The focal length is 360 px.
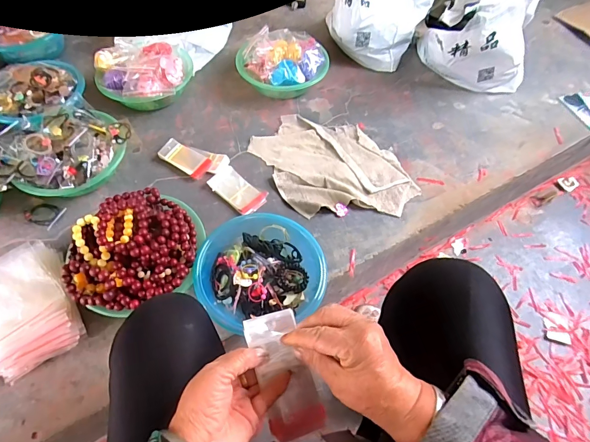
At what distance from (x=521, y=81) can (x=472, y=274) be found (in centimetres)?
89.5

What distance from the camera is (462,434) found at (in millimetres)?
291

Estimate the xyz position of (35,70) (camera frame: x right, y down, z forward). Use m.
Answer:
(-0.618, -0.358, 0.826)

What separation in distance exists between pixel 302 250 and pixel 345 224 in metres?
0.141

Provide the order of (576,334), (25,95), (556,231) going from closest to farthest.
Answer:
(25,95), (576,334), (556,231)

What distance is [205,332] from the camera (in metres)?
0.477

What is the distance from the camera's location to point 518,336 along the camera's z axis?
87.0cm

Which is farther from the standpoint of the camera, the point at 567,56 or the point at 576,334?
the point at 567,56

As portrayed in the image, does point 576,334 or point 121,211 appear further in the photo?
point 576,334

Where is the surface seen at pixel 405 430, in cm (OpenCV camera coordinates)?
(9.1, 17.4, 30.6)

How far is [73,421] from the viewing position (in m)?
0.555

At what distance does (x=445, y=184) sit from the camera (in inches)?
33.56

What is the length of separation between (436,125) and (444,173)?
0.172 meters

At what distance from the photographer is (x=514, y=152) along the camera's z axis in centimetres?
92.5

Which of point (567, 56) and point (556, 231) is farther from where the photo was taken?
point (567, 56)

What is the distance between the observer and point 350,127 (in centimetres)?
93.3

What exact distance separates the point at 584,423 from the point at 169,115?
1.148 m

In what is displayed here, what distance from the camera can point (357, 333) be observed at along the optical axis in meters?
0.315

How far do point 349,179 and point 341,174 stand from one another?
23 mm

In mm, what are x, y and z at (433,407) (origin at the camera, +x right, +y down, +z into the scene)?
(115, 157, 310)

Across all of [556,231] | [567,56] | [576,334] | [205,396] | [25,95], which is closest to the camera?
[205,396]

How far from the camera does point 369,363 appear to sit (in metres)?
0.308

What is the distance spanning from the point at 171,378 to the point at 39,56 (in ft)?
3.346
